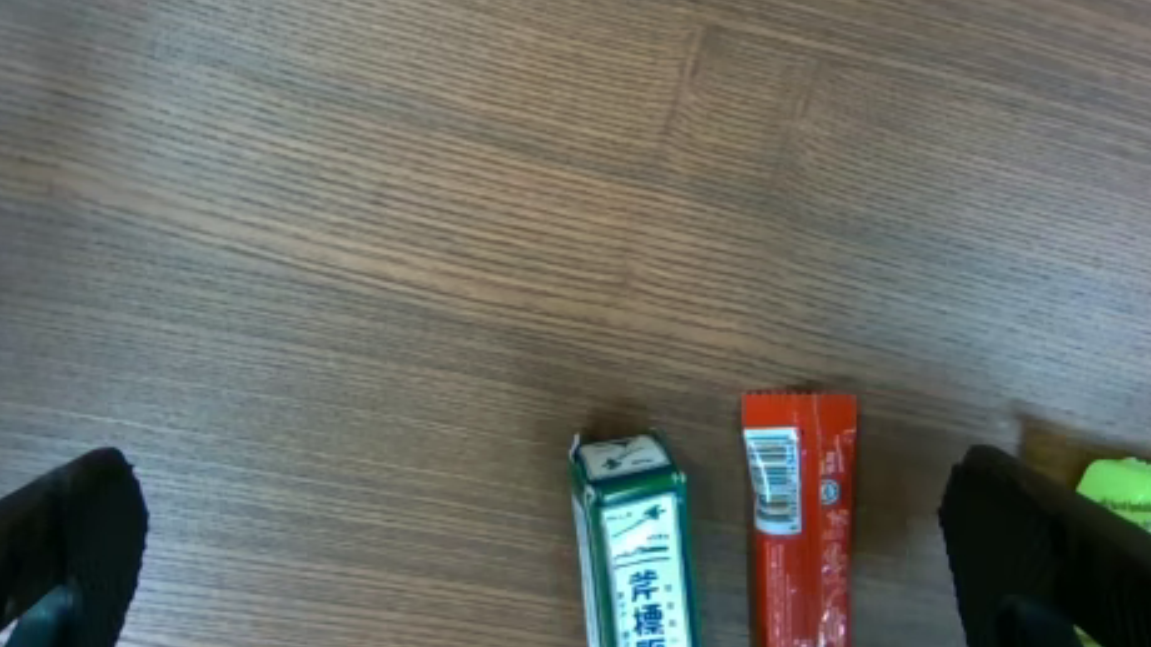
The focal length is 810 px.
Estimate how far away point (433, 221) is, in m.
0.236
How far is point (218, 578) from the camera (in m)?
0.241
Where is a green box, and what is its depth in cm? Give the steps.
Location: (632, 515)
Edge pixels: (579, 550), (691, 540)
Size in pixels = √((691 − 579)² + (550 − 540)²) = 112 px
Actual size ≈ 3.2 cm
Distance from the camera = focal length × actual size ÷ size in pixels = 810 × 3.2 ÷ 112 = 23.1 cm
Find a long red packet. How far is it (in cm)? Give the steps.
Location: (800, 425)
Edge pixels: (755, 523), (850, 523)
Size in pixels = 850 − 755 = 95 px
Actual size ≈ 3.0 cm
Distance from the camera = focal length × actual size ÷ size in pixels = 810 × 3.0 ÷ 95 = 25.6 cm
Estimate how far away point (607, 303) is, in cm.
24.4
